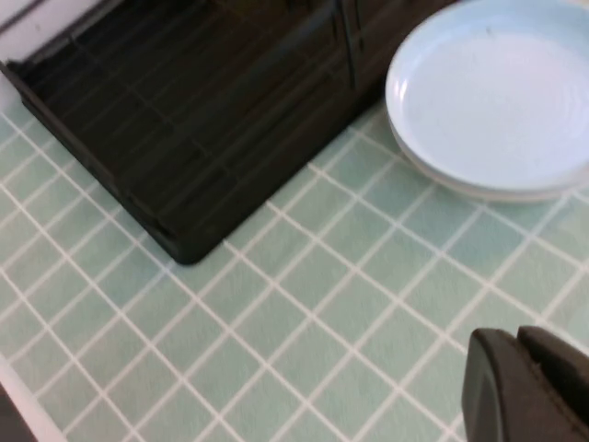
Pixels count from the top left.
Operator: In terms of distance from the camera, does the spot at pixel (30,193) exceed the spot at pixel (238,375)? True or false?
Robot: true
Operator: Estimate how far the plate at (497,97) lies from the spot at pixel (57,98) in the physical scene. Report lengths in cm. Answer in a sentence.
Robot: It comes to 37.2 cm.
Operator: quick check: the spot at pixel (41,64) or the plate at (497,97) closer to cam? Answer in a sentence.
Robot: The plate at (497,97) is closer to the camera.
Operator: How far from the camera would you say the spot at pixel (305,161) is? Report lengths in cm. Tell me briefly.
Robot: Estimated at 43.6 cm.
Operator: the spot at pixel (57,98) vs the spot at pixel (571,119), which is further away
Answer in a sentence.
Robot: My answer is the spot at pixel (57,98).
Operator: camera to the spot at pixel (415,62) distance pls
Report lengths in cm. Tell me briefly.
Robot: 44.3 cm, roughly.
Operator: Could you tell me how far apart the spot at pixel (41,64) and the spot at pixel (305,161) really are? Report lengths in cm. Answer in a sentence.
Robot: My estimate is 27.6 cm.
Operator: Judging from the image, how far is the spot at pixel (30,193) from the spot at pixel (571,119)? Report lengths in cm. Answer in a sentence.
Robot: I'd say 41.9 cm.
